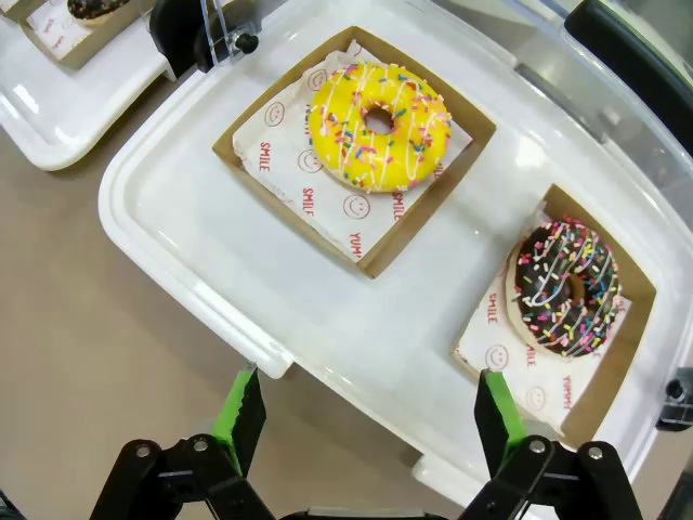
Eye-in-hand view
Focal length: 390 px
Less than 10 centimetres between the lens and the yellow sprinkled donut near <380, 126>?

No.

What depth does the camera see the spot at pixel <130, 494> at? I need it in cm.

7.4 centimetres.

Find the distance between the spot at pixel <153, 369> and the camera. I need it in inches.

8.4 inches.

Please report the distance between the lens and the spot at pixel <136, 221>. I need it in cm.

22.5 centimetres.

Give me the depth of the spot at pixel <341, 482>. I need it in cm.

20.3 centimetres.

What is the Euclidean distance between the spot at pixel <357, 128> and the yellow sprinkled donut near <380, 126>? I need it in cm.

2.0 centimetres.

